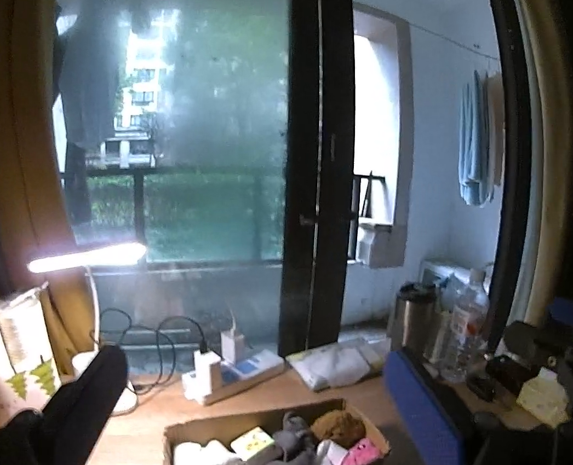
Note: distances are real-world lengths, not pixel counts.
how far between point (73, 395) and point (56, 44)
Reply in plain English. Best guess: 27.1 inches.
If I'm looking through this camera, how far away is point (56, 44)? Reply in plain English. Its depth is about 18.1 inches.
Between point (309, 449) and point (384, 155), which is nearer the lens? Reply in plain English. Looks like point (309, 449).
